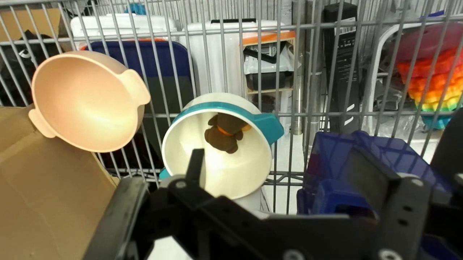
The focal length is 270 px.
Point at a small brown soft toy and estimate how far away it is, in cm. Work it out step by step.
Position in the image: (222, 135)
Endpoints: (208, 122), (238, 140)
Size in the image = √((238 - 208)² + (140 - 122)²) = 35 px
Real size ≈ 4.3 cm
Depth = focal length · real size / size in the image = 270 · 4.3 / 35 = 33.2 cm
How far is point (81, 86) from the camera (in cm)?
32.0
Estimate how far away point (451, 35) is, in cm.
59.8
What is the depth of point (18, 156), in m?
0.29
